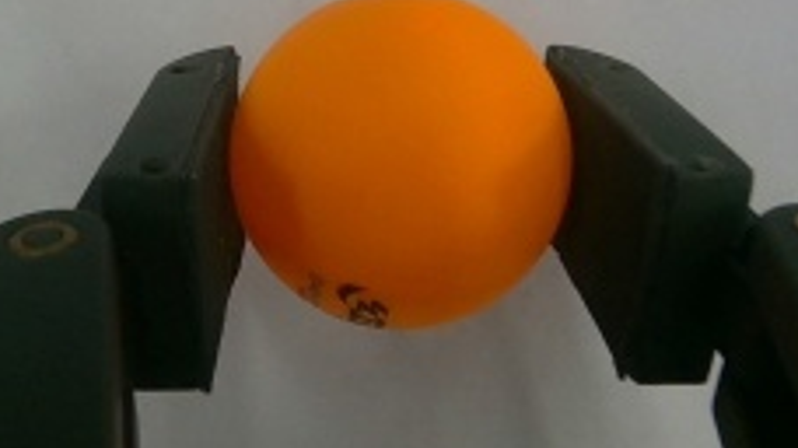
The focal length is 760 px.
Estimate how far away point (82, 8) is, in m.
0.118
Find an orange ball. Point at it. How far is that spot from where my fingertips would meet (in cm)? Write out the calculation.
Where the fingertips would meet: at (397, 184), depth ≈ 11.2 cm
Orange ball: at (397, 131), depth ≈ 8.5 cm
Ahead = object depth − fingertip depth = 8.5 − 11.2 = -2.7 cm
Right of the fingertips ≈ -0.2 cm
Down from the fingertips ≈ -0.8 cm
Distance = √(ahead² + right² + down²) = √((-2.7)² + (-0.2)² + (-0.8)²) = 2.8 cm
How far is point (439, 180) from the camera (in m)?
0.084
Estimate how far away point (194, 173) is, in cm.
7.6
